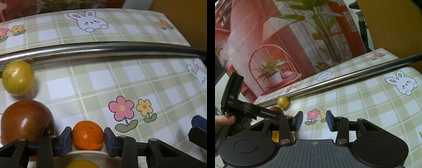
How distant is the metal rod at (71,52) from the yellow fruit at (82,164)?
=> 0.157 m
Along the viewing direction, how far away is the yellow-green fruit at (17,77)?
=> 0.149 m
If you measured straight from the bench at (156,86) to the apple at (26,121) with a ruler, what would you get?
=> 0.221 m
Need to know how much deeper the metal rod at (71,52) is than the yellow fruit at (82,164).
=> 0.087 m
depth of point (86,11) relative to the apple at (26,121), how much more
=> 0.223 m
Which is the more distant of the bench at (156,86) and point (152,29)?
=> point (152,29)
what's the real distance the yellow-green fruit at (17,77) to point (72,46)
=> 0.095 m
